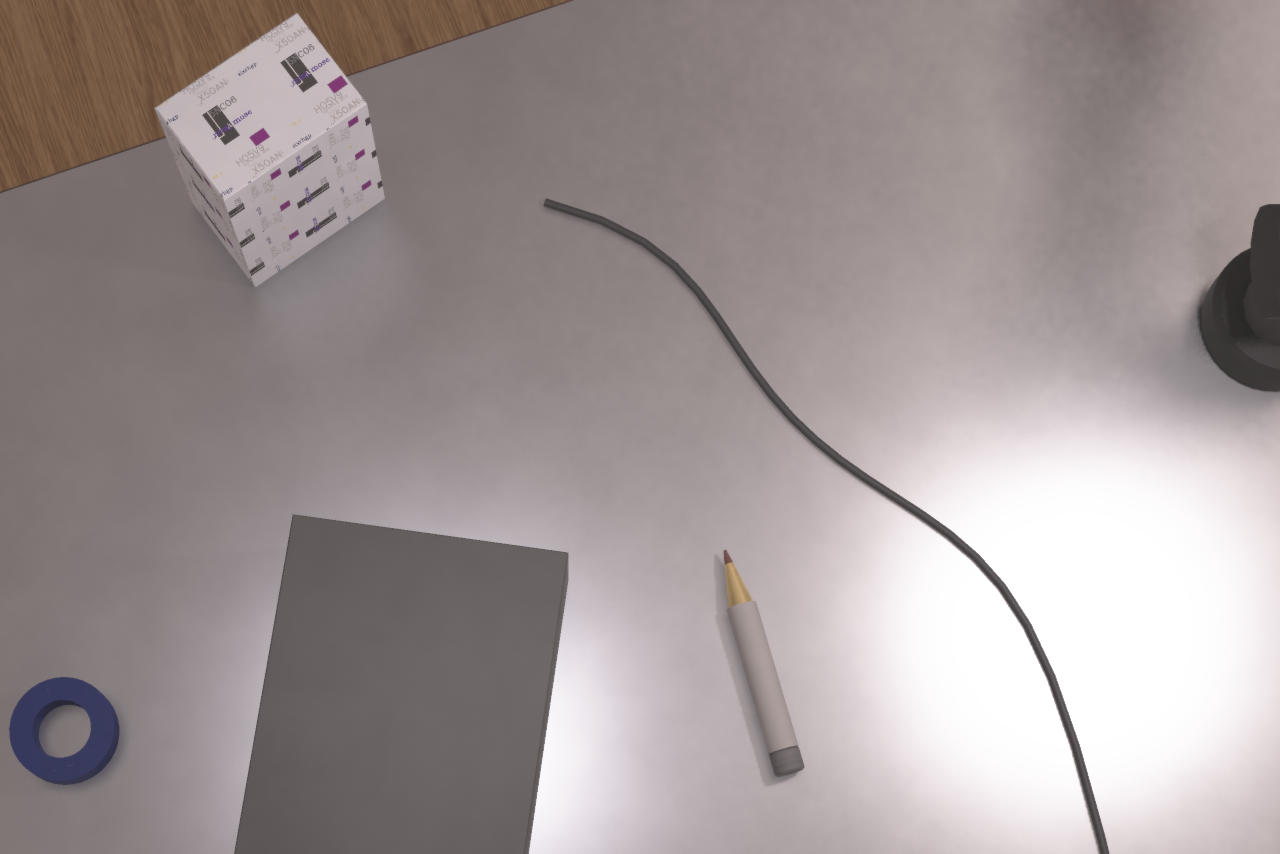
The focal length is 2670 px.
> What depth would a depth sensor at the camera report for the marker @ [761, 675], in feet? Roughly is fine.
5 feet.
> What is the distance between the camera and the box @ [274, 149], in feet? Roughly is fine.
5 feet.
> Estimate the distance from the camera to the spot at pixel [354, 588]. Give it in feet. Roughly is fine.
5 feet.
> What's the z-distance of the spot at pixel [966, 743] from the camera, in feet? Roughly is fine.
5 feet.
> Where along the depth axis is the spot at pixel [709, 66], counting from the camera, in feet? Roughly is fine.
5 feet.
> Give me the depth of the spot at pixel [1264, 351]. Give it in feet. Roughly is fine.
5 feet.
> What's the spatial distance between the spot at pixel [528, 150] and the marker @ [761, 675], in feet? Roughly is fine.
1 foot.
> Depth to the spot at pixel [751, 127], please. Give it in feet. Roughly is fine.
5 feet.
